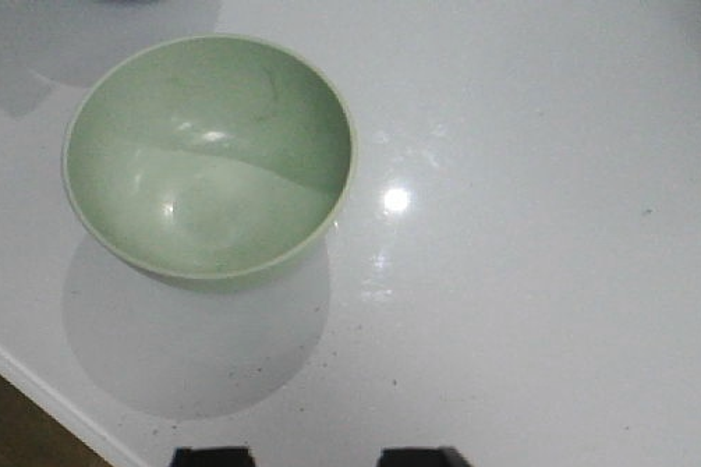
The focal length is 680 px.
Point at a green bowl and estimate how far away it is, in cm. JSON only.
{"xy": [211, 152], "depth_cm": 37.0}
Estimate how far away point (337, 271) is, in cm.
35.7
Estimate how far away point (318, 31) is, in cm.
42.3
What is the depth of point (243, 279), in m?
0.294
